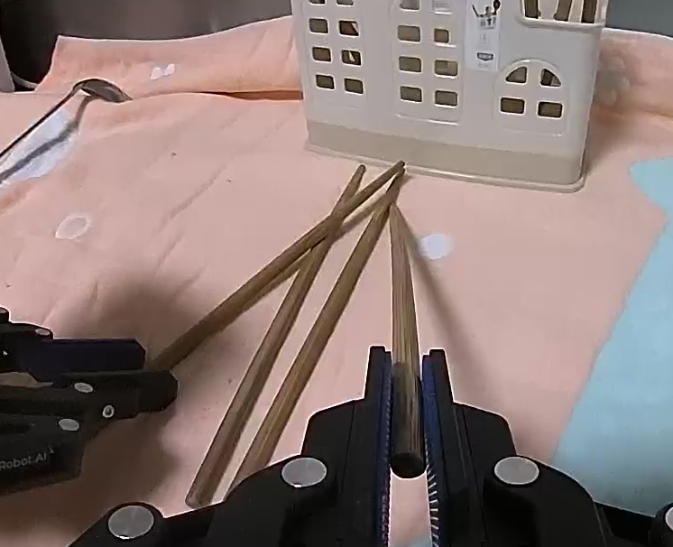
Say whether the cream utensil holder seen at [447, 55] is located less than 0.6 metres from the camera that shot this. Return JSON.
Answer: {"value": true}
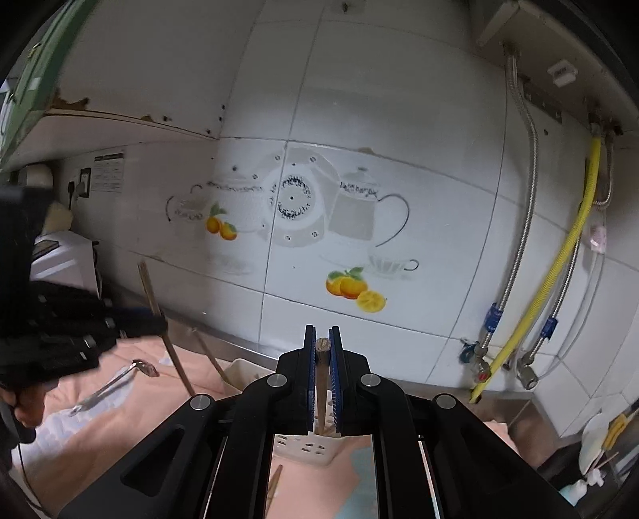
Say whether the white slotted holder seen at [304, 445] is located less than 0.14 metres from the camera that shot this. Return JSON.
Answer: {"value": false}
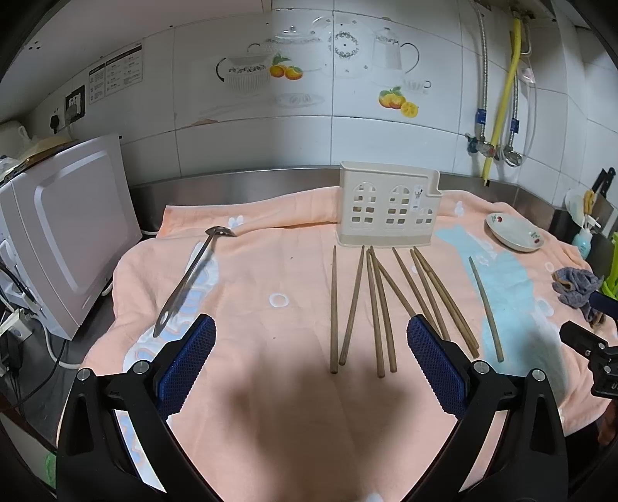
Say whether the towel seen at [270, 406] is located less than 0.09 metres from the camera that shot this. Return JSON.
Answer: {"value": false}
